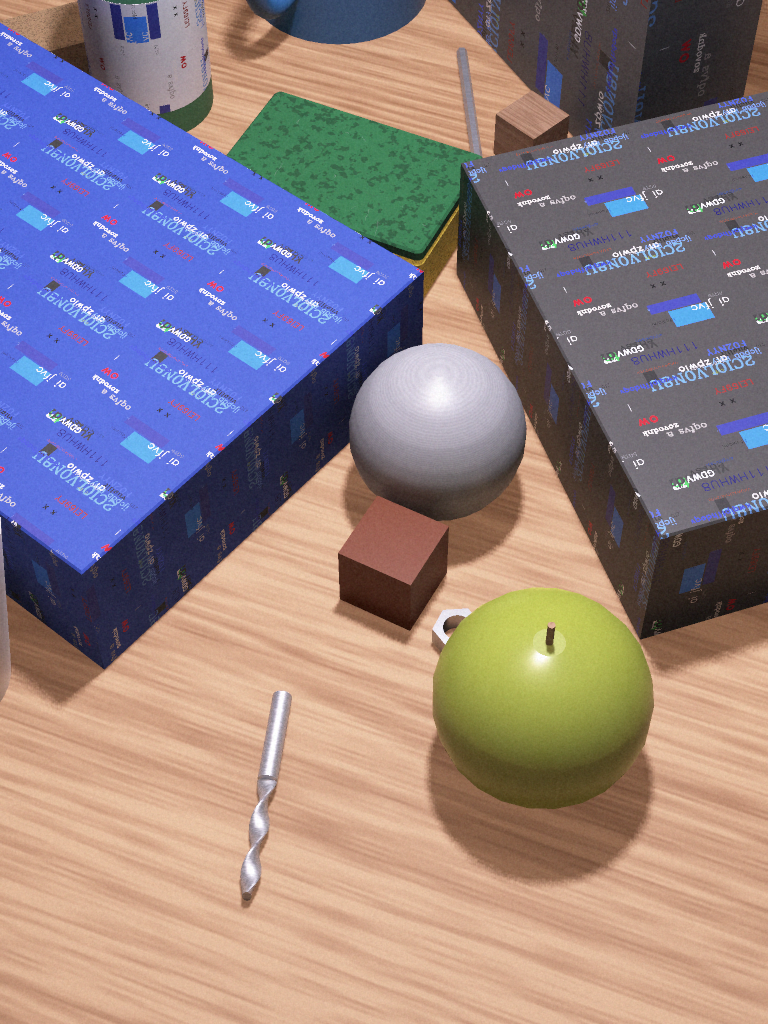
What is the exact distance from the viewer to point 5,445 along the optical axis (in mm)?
638

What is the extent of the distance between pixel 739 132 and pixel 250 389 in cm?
23.5

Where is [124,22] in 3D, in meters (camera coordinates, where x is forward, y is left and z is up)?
(0.772, 0.111, 0.210)

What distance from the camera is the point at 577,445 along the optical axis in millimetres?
672

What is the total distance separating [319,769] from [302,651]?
4.9 cm

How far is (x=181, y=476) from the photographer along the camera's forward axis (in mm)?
629

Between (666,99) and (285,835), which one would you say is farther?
(666,99)

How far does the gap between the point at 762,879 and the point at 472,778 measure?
0.104 m

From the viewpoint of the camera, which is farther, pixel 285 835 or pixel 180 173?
pixel 180 173

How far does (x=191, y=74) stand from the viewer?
2.647 feet

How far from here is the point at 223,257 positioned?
0.693 meters

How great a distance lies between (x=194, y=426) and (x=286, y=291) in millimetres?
73

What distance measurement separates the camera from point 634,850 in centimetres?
61.1

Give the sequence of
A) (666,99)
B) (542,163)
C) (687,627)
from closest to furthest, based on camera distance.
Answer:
(687,627)
(542,163)
(666,99)

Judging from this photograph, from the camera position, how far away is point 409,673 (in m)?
0.653

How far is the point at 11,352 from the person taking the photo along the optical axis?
2.179 feet

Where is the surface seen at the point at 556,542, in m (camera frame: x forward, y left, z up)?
(0.688, -0.066, -0.012)
